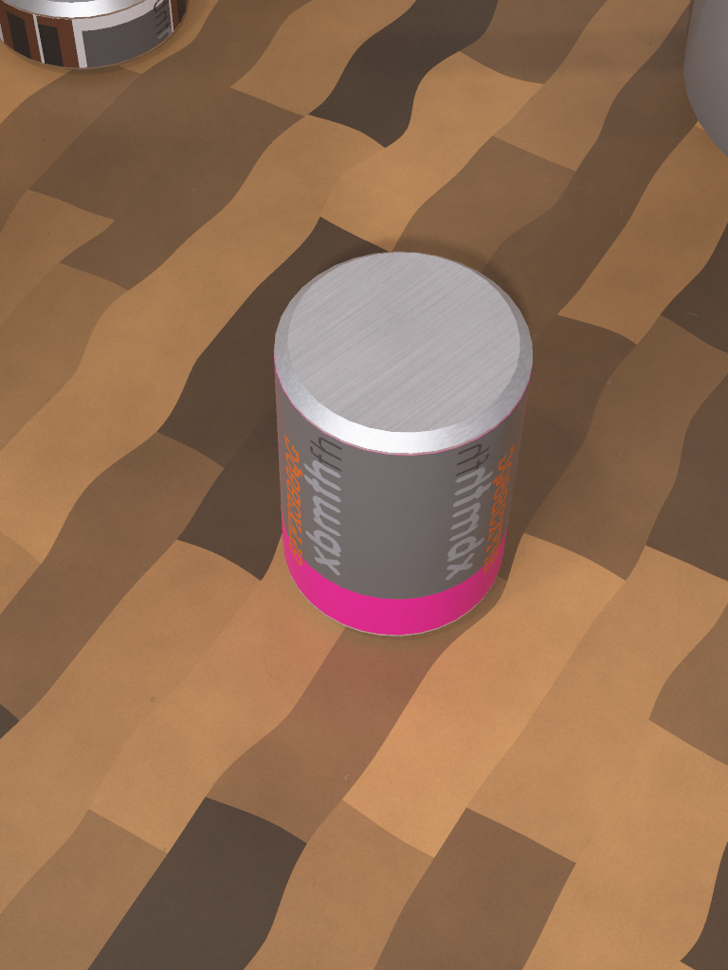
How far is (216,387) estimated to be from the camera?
1.980 ft

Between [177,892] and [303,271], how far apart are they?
247 millimetres

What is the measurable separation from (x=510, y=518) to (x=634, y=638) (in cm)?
6.0

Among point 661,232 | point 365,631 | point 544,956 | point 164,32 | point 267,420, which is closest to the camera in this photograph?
point 544,956

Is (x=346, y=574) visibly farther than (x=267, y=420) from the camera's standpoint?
No

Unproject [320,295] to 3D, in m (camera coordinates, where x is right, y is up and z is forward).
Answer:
(-0.012, 0.055, 0.484)

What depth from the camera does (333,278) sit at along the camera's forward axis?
0.488m

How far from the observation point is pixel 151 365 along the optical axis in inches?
23.98

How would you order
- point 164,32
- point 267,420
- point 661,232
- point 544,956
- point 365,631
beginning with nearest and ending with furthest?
point 544,956
point 365,631
point 267,420
point 661,232
point 164,32

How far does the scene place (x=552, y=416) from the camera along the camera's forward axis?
59.8 cm

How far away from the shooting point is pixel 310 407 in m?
0.464

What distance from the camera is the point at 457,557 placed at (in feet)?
1.677

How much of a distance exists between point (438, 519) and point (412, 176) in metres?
0.221

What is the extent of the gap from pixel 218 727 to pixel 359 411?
125 mm

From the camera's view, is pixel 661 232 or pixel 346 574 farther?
pixel 661 232

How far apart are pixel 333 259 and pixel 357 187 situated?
0.039 meters

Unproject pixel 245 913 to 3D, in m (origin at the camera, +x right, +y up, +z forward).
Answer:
(-0.035, -0.126, 0.493)

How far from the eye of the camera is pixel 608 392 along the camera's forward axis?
60.5 cm

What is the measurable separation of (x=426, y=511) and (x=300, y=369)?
0.182 feet

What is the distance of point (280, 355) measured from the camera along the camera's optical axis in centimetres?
47.5

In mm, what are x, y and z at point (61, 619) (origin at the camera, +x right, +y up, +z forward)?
(-99, -44, 548)

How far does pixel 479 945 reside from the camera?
0.489 m

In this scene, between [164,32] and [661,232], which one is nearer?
[661,232]
